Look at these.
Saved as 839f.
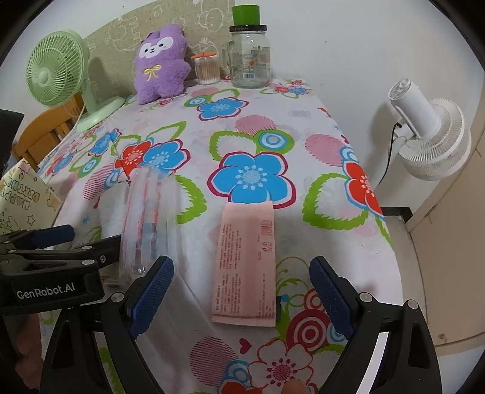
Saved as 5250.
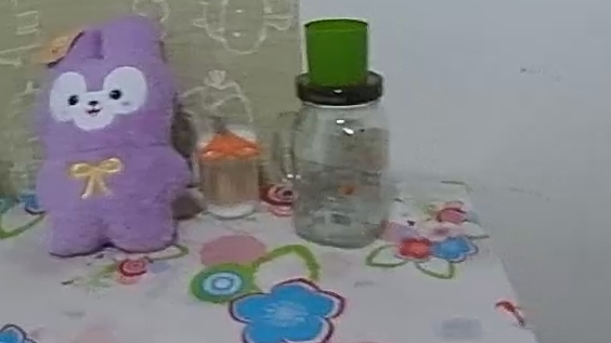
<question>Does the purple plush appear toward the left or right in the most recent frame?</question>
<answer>left</answer>
